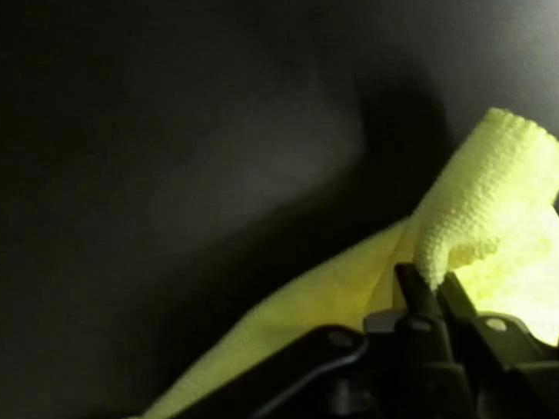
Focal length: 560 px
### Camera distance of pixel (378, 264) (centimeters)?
approx. 18.0 centimeters

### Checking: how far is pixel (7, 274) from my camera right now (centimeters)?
approx. 22.0 centimeters

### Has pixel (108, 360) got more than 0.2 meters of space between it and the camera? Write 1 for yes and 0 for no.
1

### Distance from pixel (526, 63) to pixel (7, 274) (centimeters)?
approx. 19.9 centimeters

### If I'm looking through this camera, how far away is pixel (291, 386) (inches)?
approx. 4.1 inches

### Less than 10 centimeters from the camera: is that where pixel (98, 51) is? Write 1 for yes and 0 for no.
0

